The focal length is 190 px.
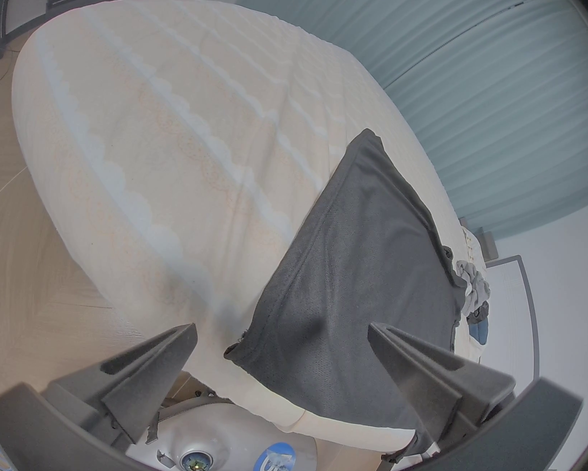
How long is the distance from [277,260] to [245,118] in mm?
138

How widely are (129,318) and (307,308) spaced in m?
0.120

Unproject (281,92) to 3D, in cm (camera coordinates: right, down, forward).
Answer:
(-1.3, -18.6, 20.9)

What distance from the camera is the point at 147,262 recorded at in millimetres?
89

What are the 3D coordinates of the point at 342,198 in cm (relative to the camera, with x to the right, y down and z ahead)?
(5.3, -4.0, 20.2)

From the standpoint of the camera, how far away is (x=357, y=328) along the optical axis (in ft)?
0.525

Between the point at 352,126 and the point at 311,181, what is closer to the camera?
the point at 311,181

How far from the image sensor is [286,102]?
209 millimetres

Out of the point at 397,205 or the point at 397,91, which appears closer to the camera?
the point at 397,205

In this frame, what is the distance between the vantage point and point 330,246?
17.0 cm

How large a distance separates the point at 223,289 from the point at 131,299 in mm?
58

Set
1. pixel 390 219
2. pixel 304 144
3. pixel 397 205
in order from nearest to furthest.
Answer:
pixel 304 144, pixel 390 219, pixel 397 205

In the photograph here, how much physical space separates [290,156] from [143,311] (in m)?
0.179

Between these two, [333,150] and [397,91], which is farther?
[397,91]

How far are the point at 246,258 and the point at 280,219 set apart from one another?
0.148 ft

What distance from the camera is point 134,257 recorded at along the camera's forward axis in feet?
0.282

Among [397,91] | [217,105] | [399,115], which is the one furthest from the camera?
[397,91]

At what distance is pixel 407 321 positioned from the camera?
227 millimetres

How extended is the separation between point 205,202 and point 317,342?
0.132 meters

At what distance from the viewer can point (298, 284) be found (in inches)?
5.46

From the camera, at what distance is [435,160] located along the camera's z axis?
1233 millimetres

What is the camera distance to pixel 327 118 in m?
0.259

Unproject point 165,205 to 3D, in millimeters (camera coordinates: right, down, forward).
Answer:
(-80, -19, 101)
